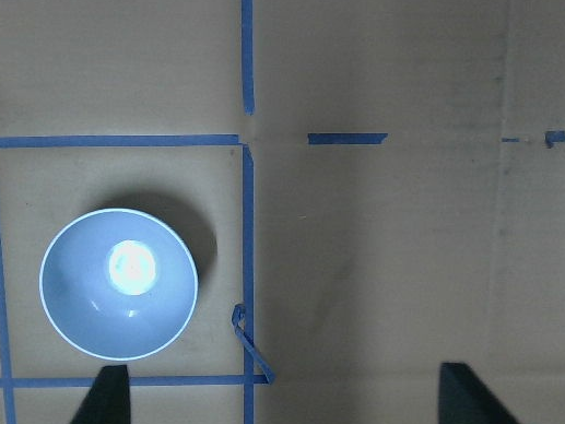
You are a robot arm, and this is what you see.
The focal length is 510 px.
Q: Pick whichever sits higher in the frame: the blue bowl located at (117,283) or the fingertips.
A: The blue bowl located at (117,283)
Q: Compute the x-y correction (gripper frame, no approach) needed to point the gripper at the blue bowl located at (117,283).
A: Left by 138 mm / down by 69 mm
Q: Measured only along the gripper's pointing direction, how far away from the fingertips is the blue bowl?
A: About 314 mm
